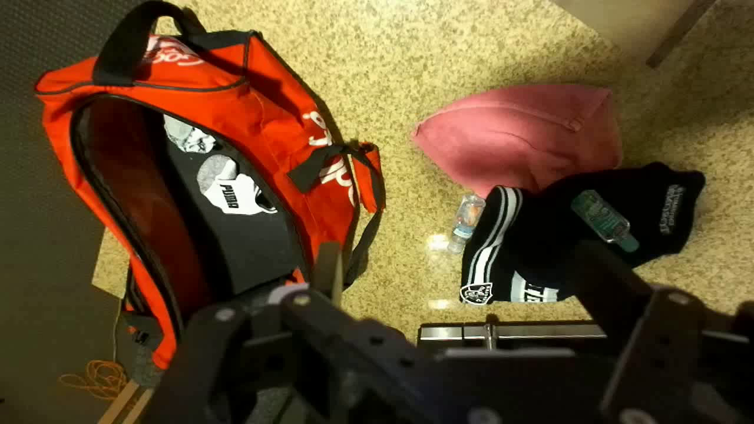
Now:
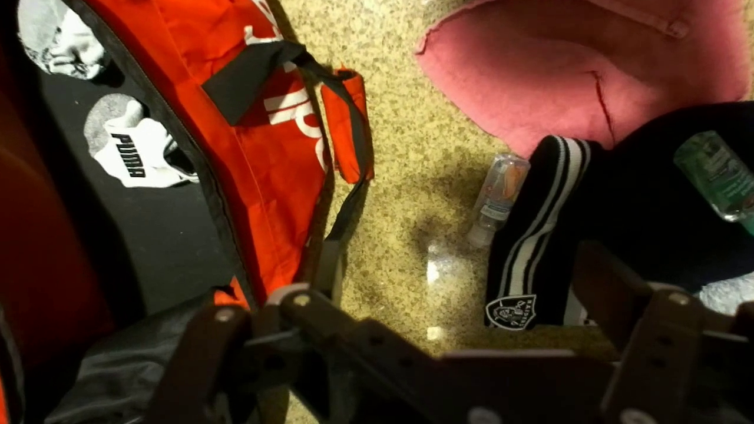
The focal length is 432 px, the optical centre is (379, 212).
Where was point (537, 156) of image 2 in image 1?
[489, 198]
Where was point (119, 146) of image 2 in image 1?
[223, 191]
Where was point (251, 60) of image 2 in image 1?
[315, 159]
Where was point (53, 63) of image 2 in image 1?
[188, 146]
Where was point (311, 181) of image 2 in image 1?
[347, 215]
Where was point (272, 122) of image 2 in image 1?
[322, 182]
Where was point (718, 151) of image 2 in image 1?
[596, 202]
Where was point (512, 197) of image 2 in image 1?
[473, 224]
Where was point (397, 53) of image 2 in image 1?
[400, 133]
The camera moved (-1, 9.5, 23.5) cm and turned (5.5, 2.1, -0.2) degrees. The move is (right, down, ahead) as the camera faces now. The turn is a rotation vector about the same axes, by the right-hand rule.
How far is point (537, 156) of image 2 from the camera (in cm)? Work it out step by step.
Same point in image 1: (489, 198)
Lens distortion: small
Corrected for the turn = (489, 198) rotated by (-5.5, -2.1, 0.2) degrees = (472, 240)
Shift in y = 240 - 156 = 84 px
Pixels from centre = 240 - 212 = 28 px
Depth = (focal length * move down - pixels from centre * move ahead) / shift = (432 * 9.5 - 28 * 23.5) / 84 = (4104 - 658) / 84 = 3446 / 84 = 41.0 cm
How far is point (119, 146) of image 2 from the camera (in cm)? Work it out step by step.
Same point in image 1: (223, 191)
Lens distortion: small
Corrected for the turn = (223, 191) rotated by (-5.5, -2.1, 0.2) degrees = (205, 232)
Shift in x = 205 - 119 = 86 px
Pixels from centre = 205 - 379 = -174 px
Depth = (focal length * move right - pixels from centre * move ahead) / shift = (432 * (-1) - (-174) * 23.5) / 86 = (-432 - (-4089)) / 86 = 3657 / 86 = 42.5 cm
